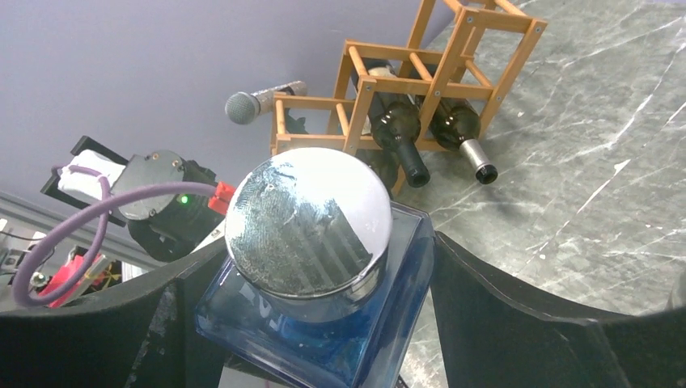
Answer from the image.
I need to know if the spot at pixel 491,327 is closer than 20 cm to the camera. Yep
Measure the straight-line distance from the spot at pixel 467,73 to the spot at pixel 181,27. 55.1 cm
I'm checking: the spot at pixel 123,55 further than 140 cm from the camera? Nope
If I'm looking through this camera, how far away is the spot at pixel 476,109? 57.2 cm
what depth is the spot at pixel 467,73 at 71.2 cm
So how far away from us is the spot at pixel 654,161 in this picture? 45.3 cm
